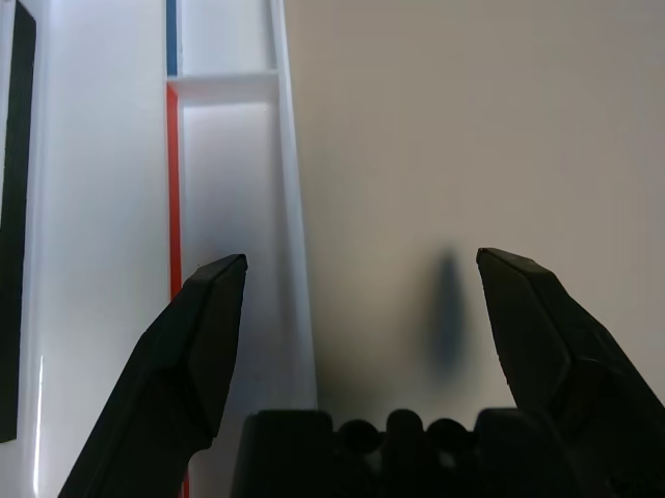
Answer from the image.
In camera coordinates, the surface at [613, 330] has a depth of 14 cm.
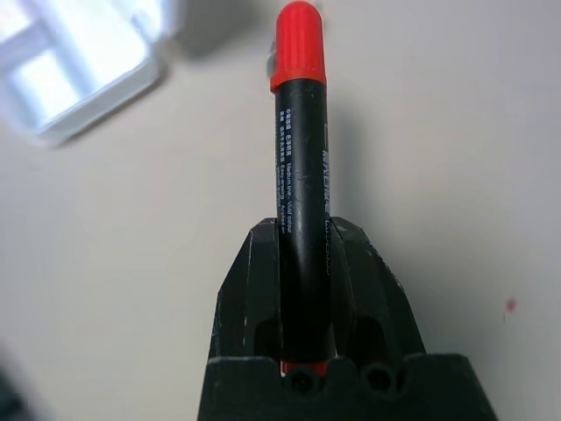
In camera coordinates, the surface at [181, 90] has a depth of 21 cm.
